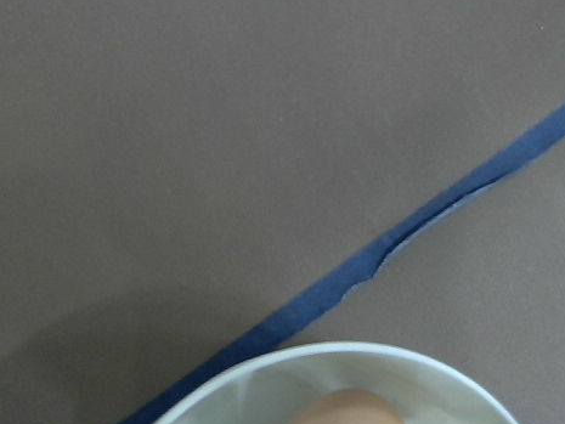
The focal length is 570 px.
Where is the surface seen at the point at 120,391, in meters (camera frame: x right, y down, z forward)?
(-0.047, 0.052, 0.168)

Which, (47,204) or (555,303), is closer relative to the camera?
(47,204)

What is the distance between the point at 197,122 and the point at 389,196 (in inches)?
2.62

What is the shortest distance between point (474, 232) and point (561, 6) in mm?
91

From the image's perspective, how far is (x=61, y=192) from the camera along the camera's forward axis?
167mm

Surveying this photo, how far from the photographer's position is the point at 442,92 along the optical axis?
19.1 centimetres

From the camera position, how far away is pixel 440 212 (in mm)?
189

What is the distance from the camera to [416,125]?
189 mm

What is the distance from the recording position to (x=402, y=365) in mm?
157

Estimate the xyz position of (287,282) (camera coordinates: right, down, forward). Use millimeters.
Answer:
(2, 22, 178)

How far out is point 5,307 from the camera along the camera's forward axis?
163mm

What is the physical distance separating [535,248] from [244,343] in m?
0.105

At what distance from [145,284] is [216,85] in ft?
0.212

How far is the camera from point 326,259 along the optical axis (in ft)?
0.594

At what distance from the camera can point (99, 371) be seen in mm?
167

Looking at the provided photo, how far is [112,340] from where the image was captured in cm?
16.8

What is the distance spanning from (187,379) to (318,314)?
0.044 m

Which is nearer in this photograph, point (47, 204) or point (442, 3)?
point (47, 204)

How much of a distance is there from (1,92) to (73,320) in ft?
0.225

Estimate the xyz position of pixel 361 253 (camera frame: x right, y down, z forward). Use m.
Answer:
(0.026, 0.013, 0.183)
